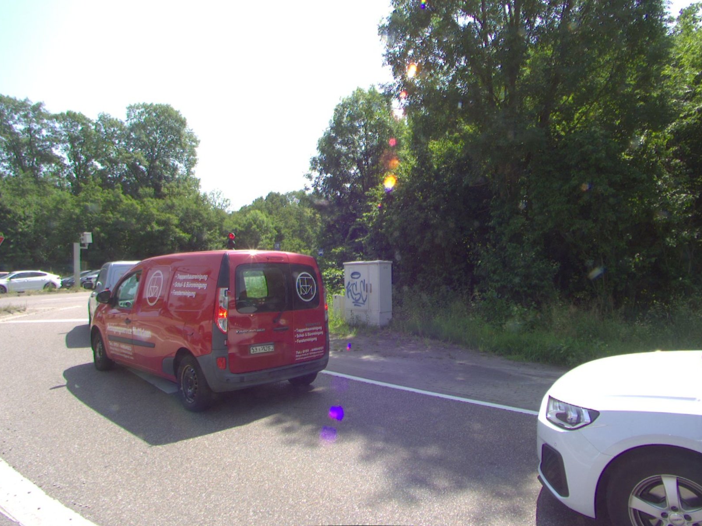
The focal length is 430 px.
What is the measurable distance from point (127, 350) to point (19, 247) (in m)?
50.2

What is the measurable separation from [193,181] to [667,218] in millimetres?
64814

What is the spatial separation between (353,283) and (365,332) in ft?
5.21

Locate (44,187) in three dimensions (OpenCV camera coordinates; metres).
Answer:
(-37.61, -8.85, 53.94)

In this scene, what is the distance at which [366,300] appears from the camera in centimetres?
1098

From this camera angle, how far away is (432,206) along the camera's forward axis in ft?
41.5

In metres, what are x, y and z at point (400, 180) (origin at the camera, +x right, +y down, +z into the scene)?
(1.52, -2.42, 13.13)

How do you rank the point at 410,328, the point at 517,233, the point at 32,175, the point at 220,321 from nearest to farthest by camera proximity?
the point at 220,321, the point at 410,328, the point at 517,233, the point at 32,175

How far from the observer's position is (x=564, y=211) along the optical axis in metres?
10.1

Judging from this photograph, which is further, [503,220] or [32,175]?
[32,175]

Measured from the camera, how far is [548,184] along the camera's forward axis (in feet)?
34.6

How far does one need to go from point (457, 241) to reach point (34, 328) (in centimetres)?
1175

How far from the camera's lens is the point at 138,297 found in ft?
19.4

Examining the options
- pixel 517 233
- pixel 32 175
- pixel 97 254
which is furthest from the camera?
pixel 32 175

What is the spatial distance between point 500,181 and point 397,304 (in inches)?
176

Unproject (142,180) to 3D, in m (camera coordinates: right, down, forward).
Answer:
(-31.08, -11.82, 65.33)

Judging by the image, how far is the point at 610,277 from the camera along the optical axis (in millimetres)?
11267

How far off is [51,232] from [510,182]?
5476 centimetres

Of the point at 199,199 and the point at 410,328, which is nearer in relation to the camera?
the point at 410,328

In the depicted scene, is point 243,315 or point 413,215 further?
point 413,215

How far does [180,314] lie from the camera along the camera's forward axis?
5.01 m

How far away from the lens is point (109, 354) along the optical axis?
6633 millimetres

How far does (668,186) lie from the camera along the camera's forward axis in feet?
37.0
